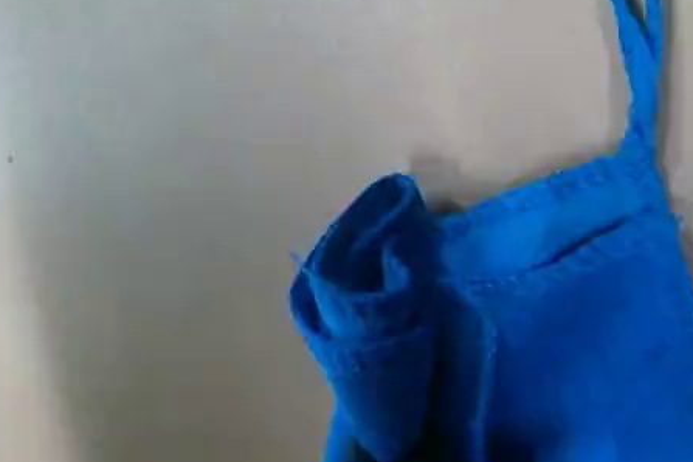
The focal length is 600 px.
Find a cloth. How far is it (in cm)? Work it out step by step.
Position in the image: (524, 330)
Edges: (325, 370), (691, 280)
Size in pixels = √((691 − 325)² + (370 − 280)²) = 377 px
True size ≈ 8.4 cm
Depth = focal length × true size ÷ size in pixels = 600 × 8.4 ÷ 377 = 13.4 cm
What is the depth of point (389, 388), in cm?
13.1
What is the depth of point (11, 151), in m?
0.264
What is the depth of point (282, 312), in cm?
19.3
